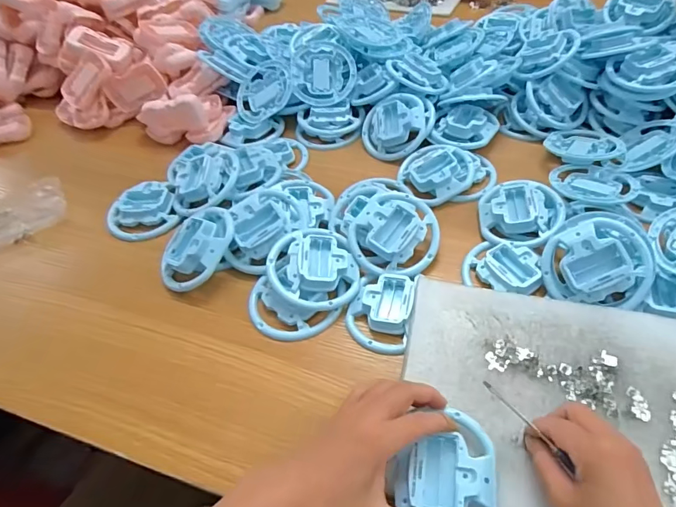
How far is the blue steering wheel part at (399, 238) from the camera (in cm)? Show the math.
Opposite edges: (346, 234), (440, 234)
Actual size ≈ 10.8 cm
Size in the image = 440 - 346 = 94 px
Focal length ≈ 430 px
Distance = focal length × actual size / size in the image = 430 × 10.8 / 94 = 49.4 cm
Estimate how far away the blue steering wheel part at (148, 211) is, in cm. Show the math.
Opposite edges: (105, 219), (181, 219)
Actual size ≈ 9.9 cm
Size in the image = 181 - 105 = 76 px
Distance = focal length × actual size / size in the image = 430 × 9.9 / 76 = 56.0 cm
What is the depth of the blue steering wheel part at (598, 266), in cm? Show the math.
Opposite edges: (540, 262), (655, 262)
Actual size ≈ 12.0 cm
Size in the image = 655 - 540 = 115 px
Distance = focal length × actual size / size in the image = 430 × 12.0 / 115 = 44.9 cm
